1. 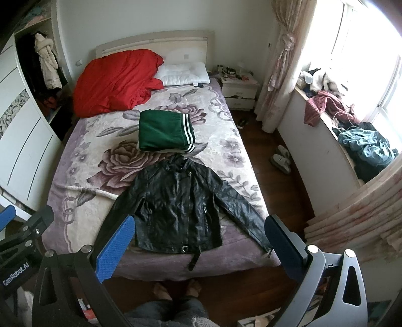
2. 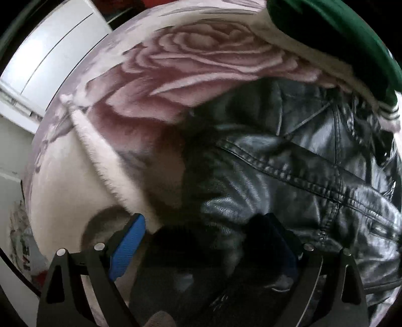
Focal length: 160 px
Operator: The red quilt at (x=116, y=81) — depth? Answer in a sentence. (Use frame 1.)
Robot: Looking through the camera, the red quilt at (x=116, y=81) is about 96.9cm away.
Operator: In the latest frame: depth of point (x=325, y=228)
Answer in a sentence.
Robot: The distance from the camera to point (x=325, y=228) comes out to 10.4cm.
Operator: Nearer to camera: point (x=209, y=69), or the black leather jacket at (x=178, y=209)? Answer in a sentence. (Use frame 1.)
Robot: Of point (x=209, y=69) and the black leather jacket at (x=178, y=209), the camera is closer to the black leather jacket at (x=178, y=209).
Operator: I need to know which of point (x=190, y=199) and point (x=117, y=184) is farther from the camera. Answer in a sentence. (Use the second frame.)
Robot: Checking point (x=190, y=199) against point (x=117, y=184), the farther from the camera turns out to be point (x=117, y=184).
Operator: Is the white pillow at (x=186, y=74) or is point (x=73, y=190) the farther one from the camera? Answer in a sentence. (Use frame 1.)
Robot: Between the white pillow at (x=186, y=74) and point (x=73, y=190), the one lying at greater depth is the white pillow at (x=186, y=74).
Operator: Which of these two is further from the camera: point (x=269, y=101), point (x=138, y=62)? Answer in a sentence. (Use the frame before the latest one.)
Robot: Given point (x=269, y=101) and point (x=138, y=62), the farther one from the lens is point (x=269, y=101).
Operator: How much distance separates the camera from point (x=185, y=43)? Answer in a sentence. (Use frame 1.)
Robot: By my estimate, point (x=185, y=43) is 124.0cm from the camera.
